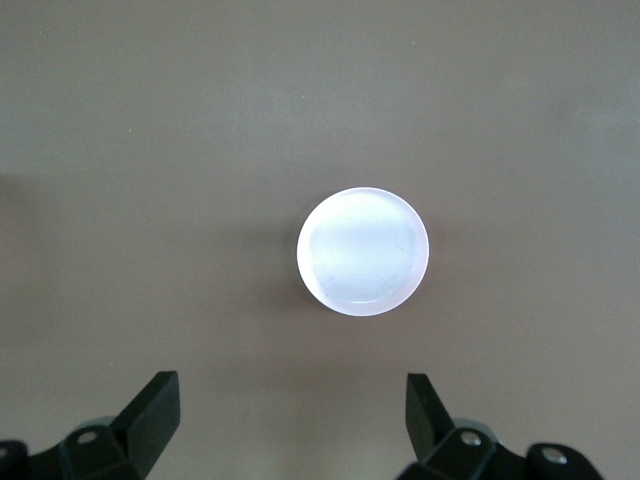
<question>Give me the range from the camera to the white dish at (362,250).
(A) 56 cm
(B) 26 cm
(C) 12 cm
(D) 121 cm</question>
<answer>A</answer>
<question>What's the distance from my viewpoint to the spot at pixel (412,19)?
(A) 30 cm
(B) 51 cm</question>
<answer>B</answer>
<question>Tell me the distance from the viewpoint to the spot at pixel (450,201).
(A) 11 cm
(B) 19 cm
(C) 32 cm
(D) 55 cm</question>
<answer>D</answer>
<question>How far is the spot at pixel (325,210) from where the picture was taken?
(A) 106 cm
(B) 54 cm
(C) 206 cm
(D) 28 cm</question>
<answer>B</answer>
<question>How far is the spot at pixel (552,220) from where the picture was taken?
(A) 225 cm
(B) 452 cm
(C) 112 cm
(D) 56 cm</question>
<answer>D</answer>
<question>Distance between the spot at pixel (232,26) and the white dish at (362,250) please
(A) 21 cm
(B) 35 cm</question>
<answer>B</answer>
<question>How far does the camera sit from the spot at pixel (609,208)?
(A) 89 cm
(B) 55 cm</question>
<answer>B</answer>
